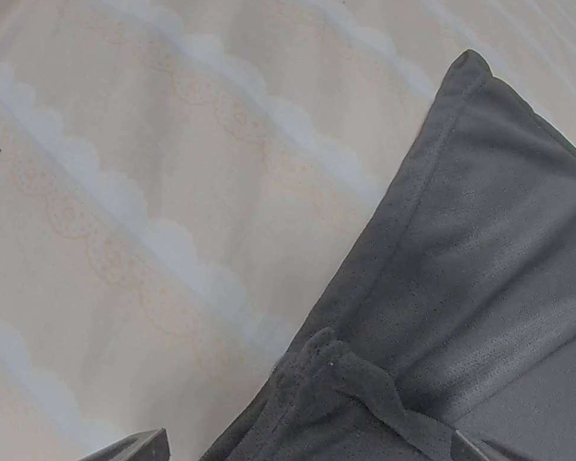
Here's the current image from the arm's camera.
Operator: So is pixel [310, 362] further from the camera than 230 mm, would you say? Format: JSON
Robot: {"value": false}
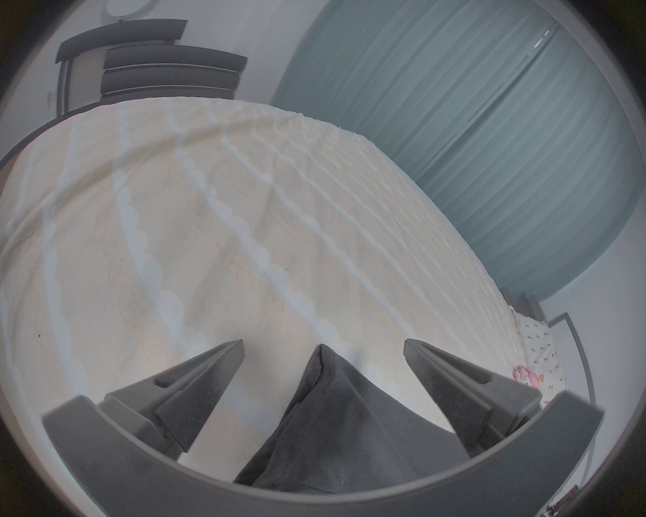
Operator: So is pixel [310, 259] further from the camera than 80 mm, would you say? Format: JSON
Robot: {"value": true}
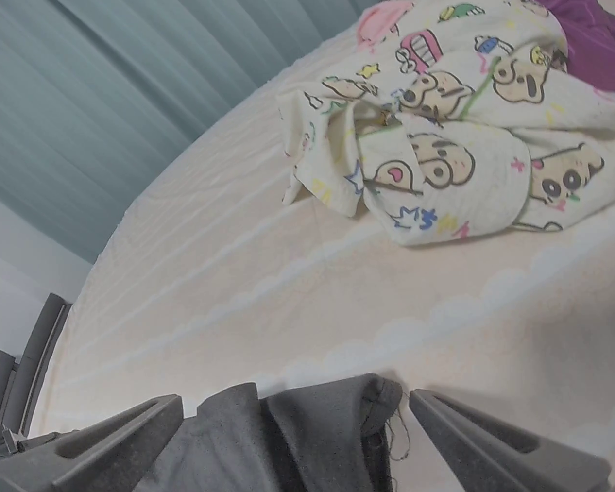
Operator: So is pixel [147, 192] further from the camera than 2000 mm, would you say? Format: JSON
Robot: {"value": false}
